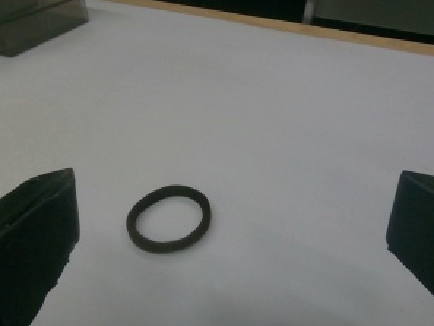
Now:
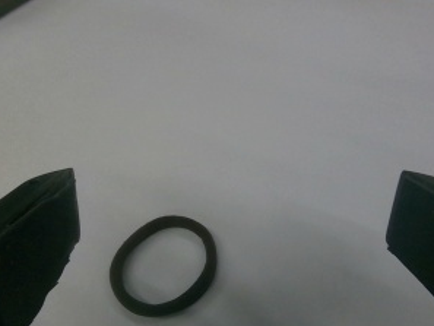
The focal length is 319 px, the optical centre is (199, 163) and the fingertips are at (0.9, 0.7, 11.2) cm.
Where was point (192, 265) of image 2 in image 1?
[191, 221]
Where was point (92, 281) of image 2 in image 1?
[111, 229]
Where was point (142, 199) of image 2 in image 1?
[153, 175]
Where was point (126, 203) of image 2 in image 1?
[140, 177]
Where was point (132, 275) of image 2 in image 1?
[143, 225]
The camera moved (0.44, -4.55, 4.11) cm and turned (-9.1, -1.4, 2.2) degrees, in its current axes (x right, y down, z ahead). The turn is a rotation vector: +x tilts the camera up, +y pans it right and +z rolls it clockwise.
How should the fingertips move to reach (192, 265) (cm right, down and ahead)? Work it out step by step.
Same point in image 1: (191, 221)
Lens distortion: small
With the camera's turn undone = (191, 221) rotated by (9.1, 1.4, -2.2) degrees = (200, 170)
Disparity in y = 170 − 265 = -95 px
Pixels from centre = 170 − 163 = 7 px
Depth = (focal length × move down − pixels from centre × move ahead) ÷ disparity = (319 × (-4.55) − 7 × 4.11) ÷ (-95) = (-1451.45 − 28.77) ÷ (-95) = -1480.22 ÷ (-95) = 15.6 cm
Right of the camera = (x − centre x) × depth ÷ focal length = (192 − 199) × 15.6 ÷ 319 = -0.3 cm
Down from the camera = (y − centre y) × depth ÷ focal length = (265 − 163) × 15.6 ÷ 319 = 5.0 cm
From the fingertips = (right, down, depth) − fingertips = (-0.3, 5.0, 15.6) − (0.9, 0.7, 11.2) = (-1.2, 4.3, 4.4) cm
Between the fingers? no
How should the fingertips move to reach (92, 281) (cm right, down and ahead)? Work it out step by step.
Same point in image 1: (111, 229)
Lens distortion: small
With the camera's turn undone = (111, 229) rotated by (9.1, 1.4, -2.2) degrees = (123, 180)
Disparity in y = 180 − 281 = -101 px
Pixels from centre = 180 − 163 = 17 px
Depth = (focal length × move down − pixels from centre × move ahead) ÷ disparity = (319 × (-4.55) − 17 × 4.11) ÷ (-101) = (-1451.45 − 69.87) ÷ (-101) = -1521.32 ÷ (-101) = 15.1 cm
Right of the camera = (x − centre x) × depth ÷ focal length = (92 − 199) × 15.1 ÷ 319 = -5.1 cm
Down from the camera = (y − centre y) × depth ÷ focal length = (281 − 163) × 15.1 ÷ 319 = 5.6 cm
From the fingertips = (right, down, depth) − fingertips = (-5.1, 5.6, 15.1) − (0.9, 0.7, 11.2) = (-6.0, 4.9, 3.9) cm
Between the fingers? no
